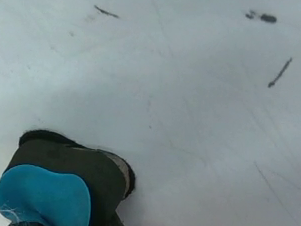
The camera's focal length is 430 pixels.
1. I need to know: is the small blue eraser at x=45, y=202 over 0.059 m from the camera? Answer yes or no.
Yes
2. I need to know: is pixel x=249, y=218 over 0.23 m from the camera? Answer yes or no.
No
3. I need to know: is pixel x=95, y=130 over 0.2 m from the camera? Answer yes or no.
No
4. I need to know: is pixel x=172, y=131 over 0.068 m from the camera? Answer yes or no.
Yes
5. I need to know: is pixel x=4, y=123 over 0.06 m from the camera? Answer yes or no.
Yes
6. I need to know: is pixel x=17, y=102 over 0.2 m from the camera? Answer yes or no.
No
